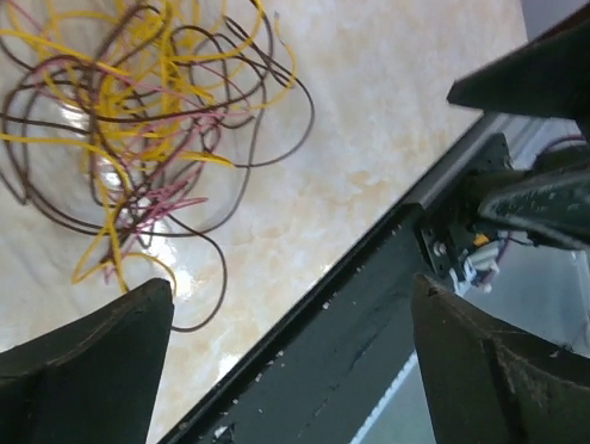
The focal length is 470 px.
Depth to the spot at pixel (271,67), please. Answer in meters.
0.318 m
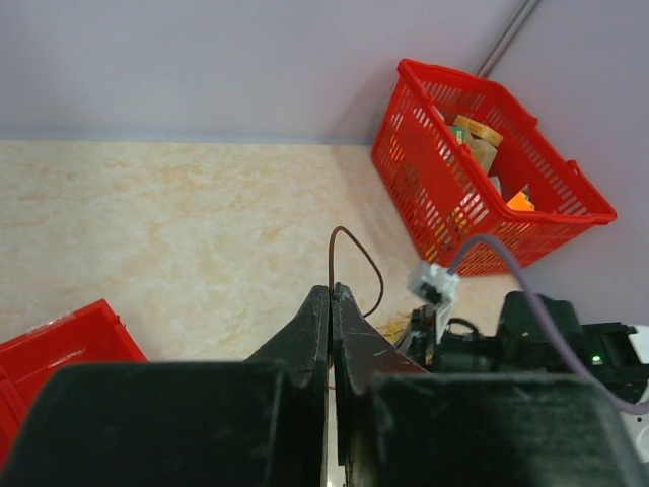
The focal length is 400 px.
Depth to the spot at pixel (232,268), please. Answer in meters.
0.649 m
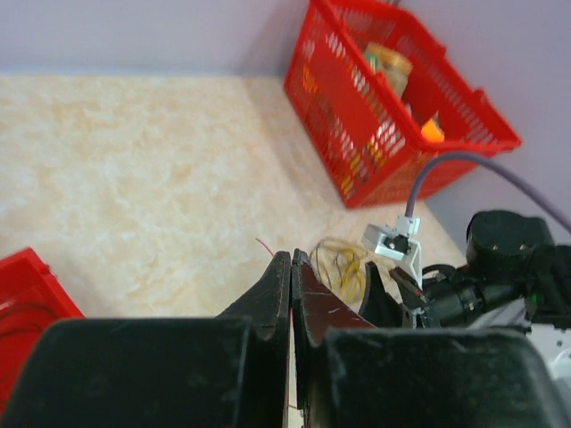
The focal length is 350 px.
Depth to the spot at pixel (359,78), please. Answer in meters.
0.615 m
